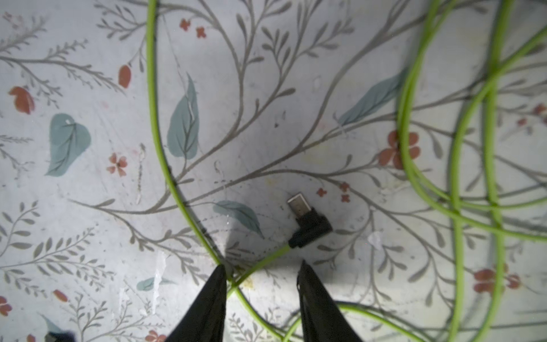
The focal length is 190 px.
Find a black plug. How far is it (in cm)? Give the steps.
Location: (314, 225)
Endpoints: (290, 199), (313, 241)
Span in pixels = √((313 − 290)² + (241 − 199)²) = 48 px
True span ≈ 2.2 cm
Depth = focal length × true span / span in pixels = 190 × 2.2 / 48 = 8.7 cm
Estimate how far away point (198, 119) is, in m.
0.083
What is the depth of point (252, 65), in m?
0.076
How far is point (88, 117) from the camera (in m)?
0.087
